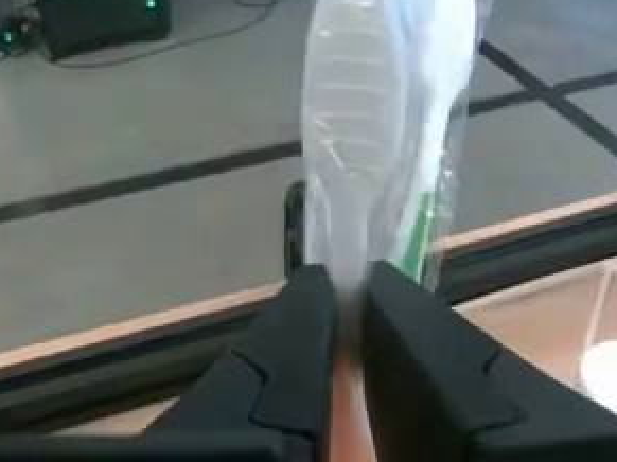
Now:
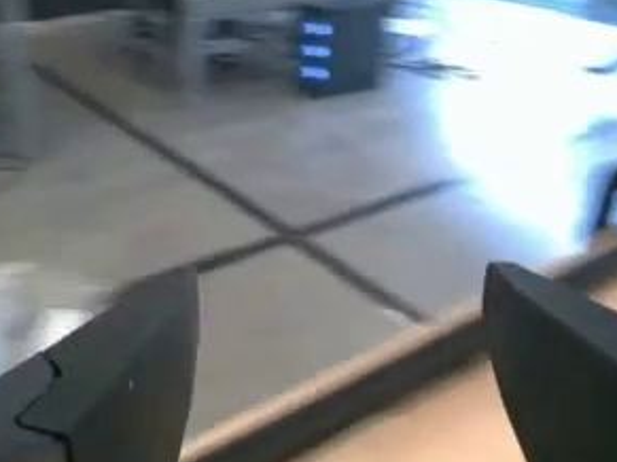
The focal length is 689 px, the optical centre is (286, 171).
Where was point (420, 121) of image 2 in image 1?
out of view
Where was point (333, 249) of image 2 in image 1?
[588, 109]
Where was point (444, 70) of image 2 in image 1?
out of view
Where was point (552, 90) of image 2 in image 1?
out of view
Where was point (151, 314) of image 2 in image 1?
on the gripper
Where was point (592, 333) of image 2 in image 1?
on the gripper
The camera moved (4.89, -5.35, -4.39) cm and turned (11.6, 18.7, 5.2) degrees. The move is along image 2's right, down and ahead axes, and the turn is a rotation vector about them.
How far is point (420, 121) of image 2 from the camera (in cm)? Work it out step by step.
Match in image 1: out of view, so can't triangulate
Estimated depth: about 360.9 cm
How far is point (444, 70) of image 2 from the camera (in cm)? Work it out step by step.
Match in image 1: out of view, so can't triangulate
Estimated depth: about 437.1 cm
